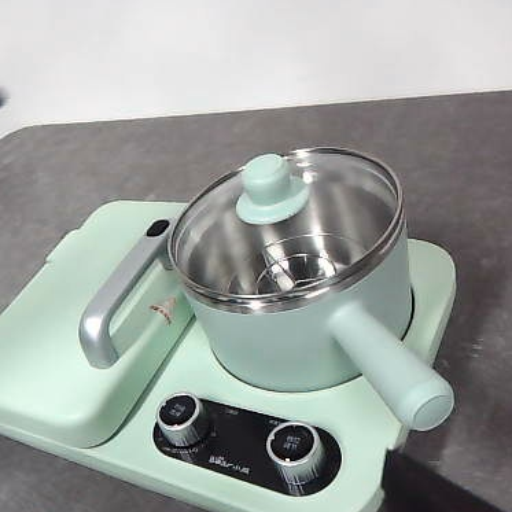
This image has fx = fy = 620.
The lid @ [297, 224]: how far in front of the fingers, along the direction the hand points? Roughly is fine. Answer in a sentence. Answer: In the gripper's forward direction, the gap from the tips to the lid @ [297, 224] measures 12in.
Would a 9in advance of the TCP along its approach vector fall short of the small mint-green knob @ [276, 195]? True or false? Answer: true
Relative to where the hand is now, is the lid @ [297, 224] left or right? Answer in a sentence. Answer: To reach the lid @ [297, 224], the hand has to go right.
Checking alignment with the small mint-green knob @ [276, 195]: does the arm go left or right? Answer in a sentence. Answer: The small mint-green knob @ [276, 195] lies to the gripper's right.
